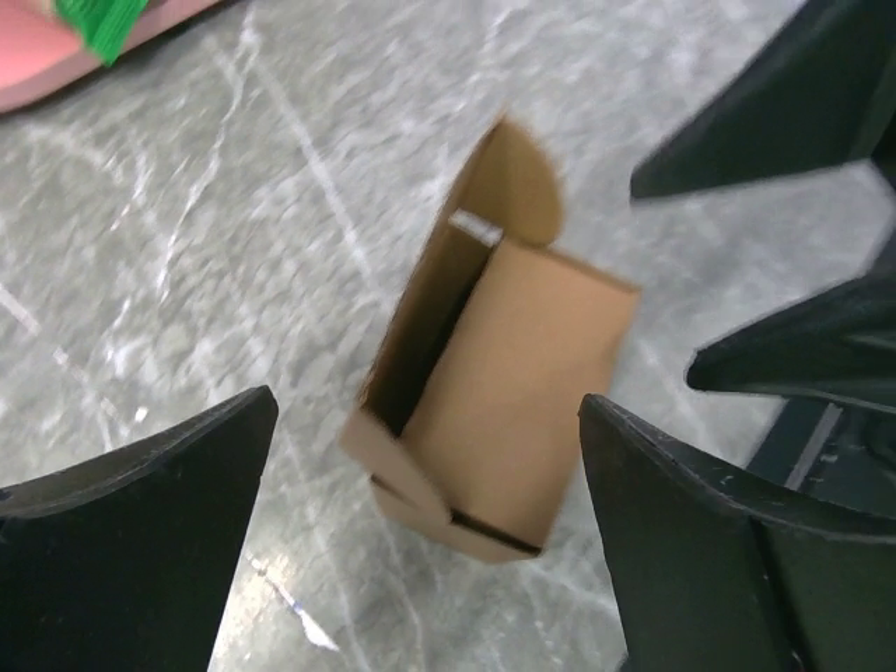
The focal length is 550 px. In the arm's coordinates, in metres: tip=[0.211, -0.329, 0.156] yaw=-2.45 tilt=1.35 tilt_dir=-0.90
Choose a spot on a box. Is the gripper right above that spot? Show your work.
Box: at (506, 329)
Going straight down, the gripper lands at: (416, 445)
Error right in the picture: about 0.031 m
Error up in the picture: about 0.044 m
Picture right, in the arm's axes = (cos(yaw), sin(yaw)) = (cos(-2.45), sin(-2.45)) = (-0.770, -0.638)
Picture up, in the arm's axes = (-sin(yaw), cos(yaw)) = (0.638, -0.770)
Move = error right * picture right + error up * picture up = 0.031 * (-0.770, -0.638) + 0.044 * (0.638, -0.770) = (0.004, -0.054) m
Goal = tip + move = (0.211, -0.329) + (0.004, -0.054) = (0.215, -0.383) m
Length of the move = sqrt(0.004^2 + (-0.054)^2) = 0.054 m
Lined up (within 0.02 m)? 0.054 >= 0.02, so no
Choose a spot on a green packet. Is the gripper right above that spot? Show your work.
Green packet: at (104, 21)
Going straight down, the gripper lands at: (416, 445)
Error right in the picture: about -0.196 m
Error up in the picture: about 0.262 m
Picture right, in the arm's axes = (cos(yaw), sin(yaw)) = (cos(-2.45), sin(-2.45)) = (-0.770, -0.638)
Picture up, in the arm's axes = (-sin(yaw), cos(yaw)) = (0.638, -0.770)
Move = error right * picture right + error up * picture up = -0.196 * (-0.770, -0.638) + 0.262 * (0.638, -0.770) = (0.318, -0.077) m
Goal = tip + move = (0.211, -0.329) + (0.318, -0.077) = (0.529, -0.406) m
Length of the move = sqrt(0.318^2 + (-0.077)^2) = 0.327 m
Lined up (within 0.02 m)? 0.327 >= 0.02, so no
